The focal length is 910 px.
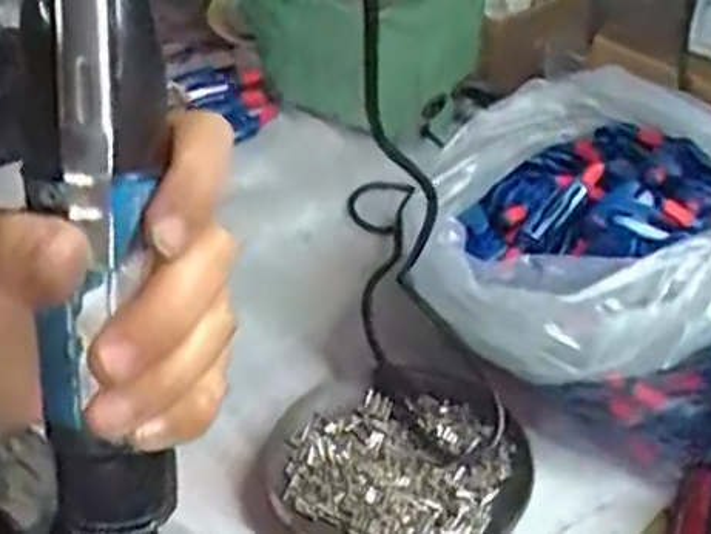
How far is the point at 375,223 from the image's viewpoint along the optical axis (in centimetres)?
56.6

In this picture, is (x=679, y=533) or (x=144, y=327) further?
(x=679, y=533)

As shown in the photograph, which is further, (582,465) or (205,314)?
(582,465)

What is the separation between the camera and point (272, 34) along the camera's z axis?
0.668m

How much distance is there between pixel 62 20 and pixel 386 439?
0.264 m

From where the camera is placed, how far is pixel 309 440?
42.4 cm

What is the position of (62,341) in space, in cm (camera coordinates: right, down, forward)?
(-7.8, 2.0, 24.6)

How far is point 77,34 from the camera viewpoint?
223 mm

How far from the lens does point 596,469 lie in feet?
1.385

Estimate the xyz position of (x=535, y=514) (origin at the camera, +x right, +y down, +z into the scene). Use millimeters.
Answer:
(81, 111, 405)

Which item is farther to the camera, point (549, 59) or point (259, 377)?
point (549, 59)

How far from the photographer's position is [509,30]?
0.773m

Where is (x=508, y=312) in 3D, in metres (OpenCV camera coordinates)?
(0.070, 0.021, 0.412)

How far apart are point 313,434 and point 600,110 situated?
250mm

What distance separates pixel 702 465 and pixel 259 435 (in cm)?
20.7

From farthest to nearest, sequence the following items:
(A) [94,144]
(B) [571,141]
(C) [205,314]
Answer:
(B) [571,141] → (C) [205,314] → (A) [94,144]

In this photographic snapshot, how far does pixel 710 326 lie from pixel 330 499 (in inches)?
7.48

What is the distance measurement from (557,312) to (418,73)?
0.947ft

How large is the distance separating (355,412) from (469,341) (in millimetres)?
65

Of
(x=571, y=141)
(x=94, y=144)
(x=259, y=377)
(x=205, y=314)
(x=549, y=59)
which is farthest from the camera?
(x=549, y=59)

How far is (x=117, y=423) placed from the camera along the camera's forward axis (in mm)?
242

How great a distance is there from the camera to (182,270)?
0.784 ft

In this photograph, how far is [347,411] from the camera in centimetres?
44.2
